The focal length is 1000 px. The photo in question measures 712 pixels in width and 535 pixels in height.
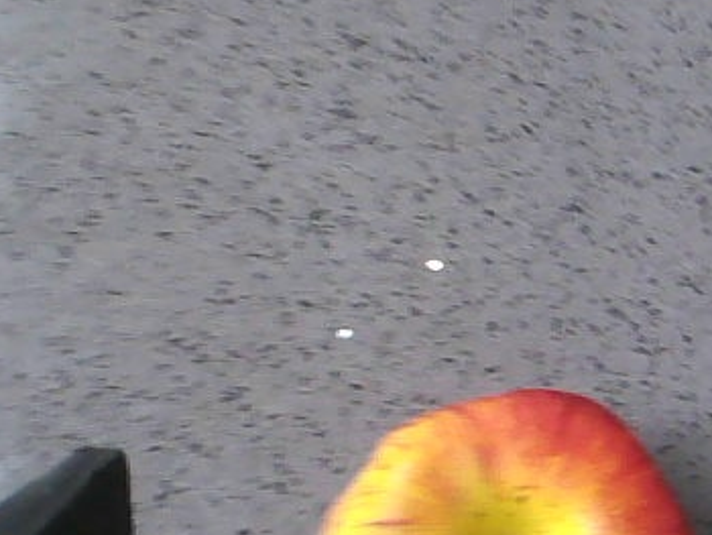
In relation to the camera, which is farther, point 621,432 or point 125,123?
point 125,123

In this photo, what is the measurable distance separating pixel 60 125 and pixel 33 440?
85mm

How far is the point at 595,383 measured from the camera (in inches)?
9.54

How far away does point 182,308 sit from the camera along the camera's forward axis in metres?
0.257

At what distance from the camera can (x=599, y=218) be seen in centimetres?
25.9

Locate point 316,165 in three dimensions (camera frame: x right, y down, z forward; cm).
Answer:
(-1.0, -2.7, 27.0)

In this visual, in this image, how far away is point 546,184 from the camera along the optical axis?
0.264 metres

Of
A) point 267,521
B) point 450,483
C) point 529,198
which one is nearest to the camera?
point 450,483

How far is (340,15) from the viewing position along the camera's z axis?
288 mm

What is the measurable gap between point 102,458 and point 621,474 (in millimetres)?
97

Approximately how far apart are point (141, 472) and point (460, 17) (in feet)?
0.492

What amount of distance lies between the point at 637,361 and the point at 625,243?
3.2 centimetres

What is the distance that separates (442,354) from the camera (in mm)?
248

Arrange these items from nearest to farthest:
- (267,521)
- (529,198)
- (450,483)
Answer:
(450,483), (267,521), (529,198)

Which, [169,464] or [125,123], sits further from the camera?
[125,123]

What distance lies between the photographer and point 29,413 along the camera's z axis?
0.249 m

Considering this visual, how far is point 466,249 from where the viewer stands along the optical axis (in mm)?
258

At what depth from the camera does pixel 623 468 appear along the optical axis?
173mm

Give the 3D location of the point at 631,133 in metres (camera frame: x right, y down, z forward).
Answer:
(0.075, -0.037, 0.268)

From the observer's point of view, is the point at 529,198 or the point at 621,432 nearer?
the point at 621,432

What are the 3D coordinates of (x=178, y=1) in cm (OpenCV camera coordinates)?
(-5.0, -7.5, 29.2)

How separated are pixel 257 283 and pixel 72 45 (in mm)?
89

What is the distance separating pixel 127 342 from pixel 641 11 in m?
0.168
